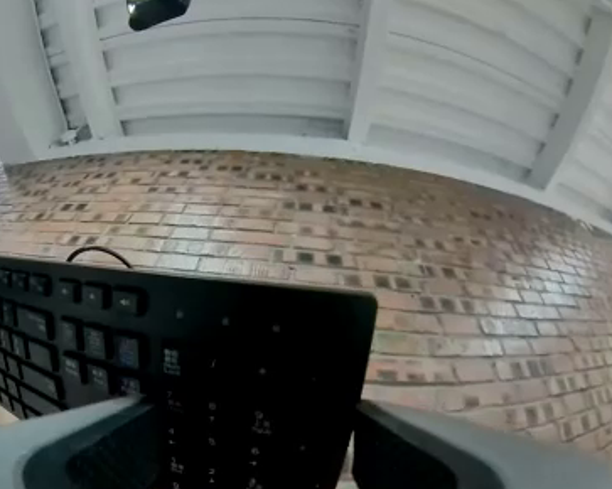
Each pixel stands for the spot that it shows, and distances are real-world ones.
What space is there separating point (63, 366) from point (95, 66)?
182.8 centimetres

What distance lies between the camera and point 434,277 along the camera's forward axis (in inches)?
27.94

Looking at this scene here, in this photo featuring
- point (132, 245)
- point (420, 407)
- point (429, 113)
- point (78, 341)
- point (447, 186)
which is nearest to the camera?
point (78, 341)

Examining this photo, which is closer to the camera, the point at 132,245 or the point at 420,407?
the point at 420,407

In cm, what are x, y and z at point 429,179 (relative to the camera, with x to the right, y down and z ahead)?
(58.9, -31.3, 119.6)

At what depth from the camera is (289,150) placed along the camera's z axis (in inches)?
47.08

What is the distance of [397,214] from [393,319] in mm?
448

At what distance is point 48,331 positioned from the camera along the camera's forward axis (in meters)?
0.075

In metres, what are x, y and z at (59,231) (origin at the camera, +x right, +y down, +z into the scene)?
(-0.820, -0.069, 0.625)

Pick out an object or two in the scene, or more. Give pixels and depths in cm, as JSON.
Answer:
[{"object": "black keyboard", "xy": [221, 346], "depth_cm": 7.8}]

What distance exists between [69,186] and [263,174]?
86.8 cm

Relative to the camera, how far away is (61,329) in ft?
0.249

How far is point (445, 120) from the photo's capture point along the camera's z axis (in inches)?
59.17

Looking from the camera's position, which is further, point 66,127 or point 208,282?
point 66,127

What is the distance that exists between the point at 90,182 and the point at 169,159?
37.1cm

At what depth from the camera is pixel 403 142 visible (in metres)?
1.606

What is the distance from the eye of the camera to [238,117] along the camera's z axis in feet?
4.786

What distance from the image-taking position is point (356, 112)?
1325 millimetres
